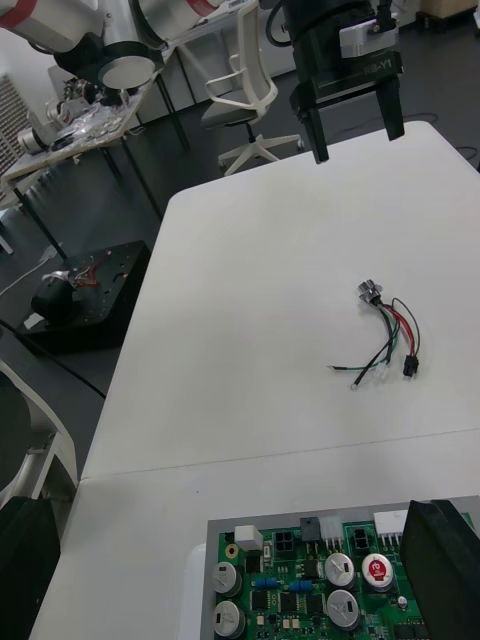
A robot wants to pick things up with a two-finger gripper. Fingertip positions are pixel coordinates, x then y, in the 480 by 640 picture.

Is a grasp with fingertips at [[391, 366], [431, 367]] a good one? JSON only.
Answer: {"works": true}

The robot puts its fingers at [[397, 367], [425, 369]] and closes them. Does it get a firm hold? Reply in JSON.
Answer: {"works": true}

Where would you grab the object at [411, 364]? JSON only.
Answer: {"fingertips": [[396, 367], [427, 370]]}

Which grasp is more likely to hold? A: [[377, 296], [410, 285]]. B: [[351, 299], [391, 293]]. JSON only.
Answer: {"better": "B", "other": "finger_hits_object"}

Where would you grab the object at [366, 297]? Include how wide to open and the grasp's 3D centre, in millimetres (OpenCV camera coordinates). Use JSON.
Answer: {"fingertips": [[347, 305], [397, 290]], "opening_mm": 78, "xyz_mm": [213, -36, 607]}

